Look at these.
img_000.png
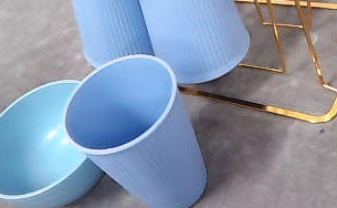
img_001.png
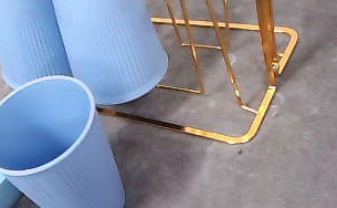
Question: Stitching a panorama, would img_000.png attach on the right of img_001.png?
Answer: no

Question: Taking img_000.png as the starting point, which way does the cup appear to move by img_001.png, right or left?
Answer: left

